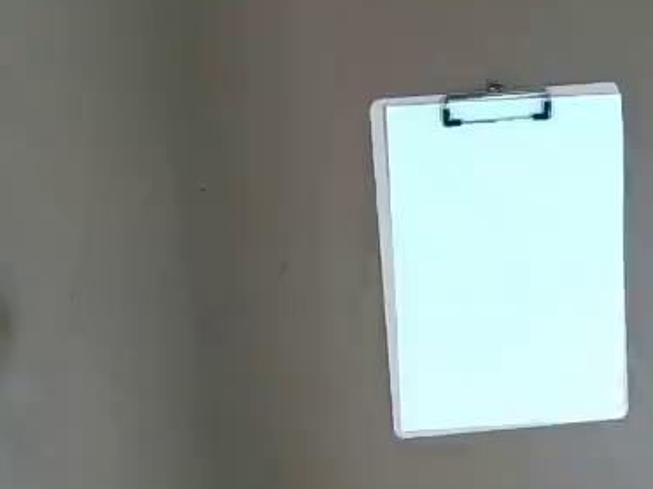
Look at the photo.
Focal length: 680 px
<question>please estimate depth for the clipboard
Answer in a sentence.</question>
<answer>Judging by eye, the clipboard is 60.7 centimeters from the camera.</answer>
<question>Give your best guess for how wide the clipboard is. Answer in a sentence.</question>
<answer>The real-world width of the clipboard is close to 22.1 centimeters.</answer>
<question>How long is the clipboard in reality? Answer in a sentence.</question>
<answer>The overall length of the clipboard works out to 31.3 centimeters.</answer>
